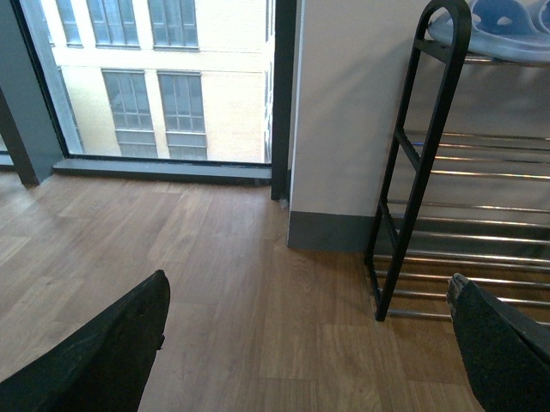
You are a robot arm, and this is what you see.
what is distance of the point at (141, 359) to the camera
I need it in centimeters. 8.3 centimeters
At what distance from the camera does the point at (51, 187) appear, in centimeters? 114.6 centimeters
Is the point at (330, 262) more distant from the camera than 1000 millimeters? Nope
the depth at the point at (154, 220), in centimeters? 99.4 centimeters
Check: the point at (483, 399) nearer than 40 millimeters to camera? Nope
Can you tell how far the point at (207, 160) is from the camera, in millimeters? 1260 millimeters
